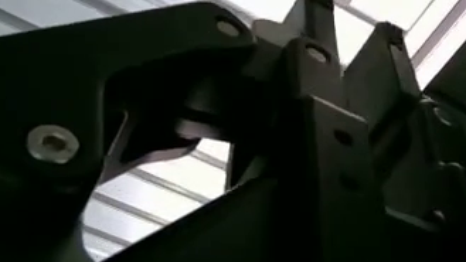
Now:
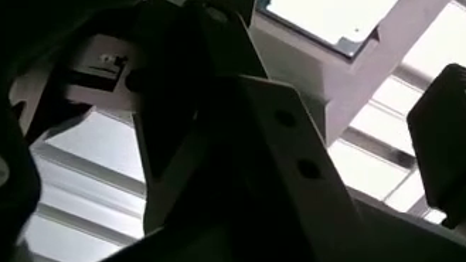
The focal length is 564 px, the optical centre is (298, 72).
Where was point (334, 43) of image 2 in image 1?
out of view
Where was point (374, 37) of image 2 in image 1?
out of view
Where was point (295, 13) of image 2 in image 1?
out of view
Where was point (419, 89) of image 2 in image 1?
out of view
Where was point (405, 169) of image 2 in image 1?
out of view
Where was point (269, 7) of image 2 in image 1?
out of view
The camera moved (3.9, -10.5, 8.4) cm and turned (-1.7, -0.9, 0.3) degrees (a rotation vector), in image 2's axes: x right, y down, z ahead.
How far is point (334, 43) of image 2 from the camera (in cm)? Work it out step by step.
Match in image 1: out of view, so can't triangulate
Estimated depth ~ 19.9 cm
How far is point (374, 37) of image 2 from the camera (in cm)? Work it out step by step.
Match in image 1: out of view, so can't triangulate
Estimated depth ~ 20.0 cm
